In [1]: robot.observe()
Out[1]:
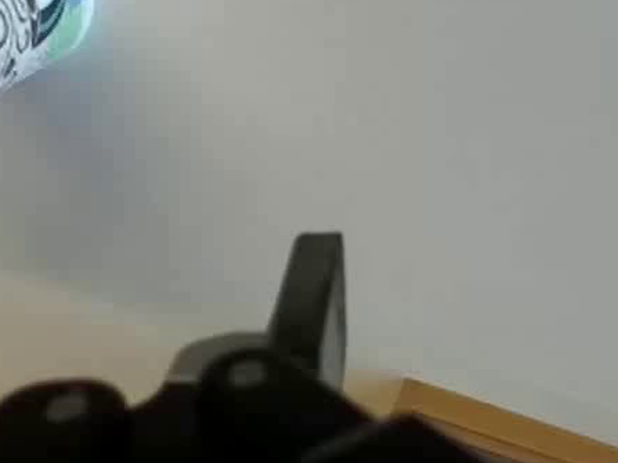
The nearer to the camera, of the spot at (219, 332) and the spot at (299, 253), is the spot at (299, 253).
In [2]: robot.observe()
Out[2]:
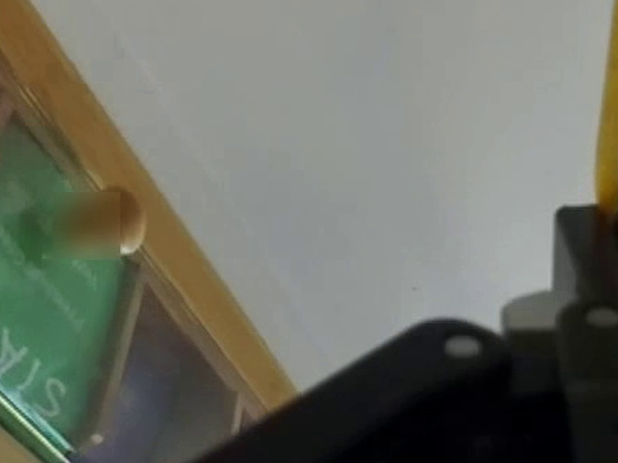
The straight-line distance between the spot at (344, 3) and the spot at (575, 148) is 8 cm.
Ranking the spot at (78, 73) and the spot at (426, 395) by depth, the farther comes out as the spot at (78, 73).
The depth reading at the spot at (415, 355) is 12 cm.
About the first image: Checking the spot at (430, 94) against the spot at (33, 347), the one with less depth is the spot at (430, 94).
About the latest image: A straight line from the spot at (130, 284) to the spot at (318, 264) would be 8 cm long.
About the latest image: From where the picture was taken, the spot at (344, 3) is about 26 cm away.
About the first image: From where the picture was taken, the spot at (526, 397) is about 42 cm away.
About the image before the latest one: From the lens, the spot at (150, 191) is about 44 cm away.
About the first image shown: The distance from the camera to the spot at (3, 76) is 35 cm.
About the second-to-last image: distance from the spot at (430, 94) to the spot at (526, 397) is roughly 13 cm
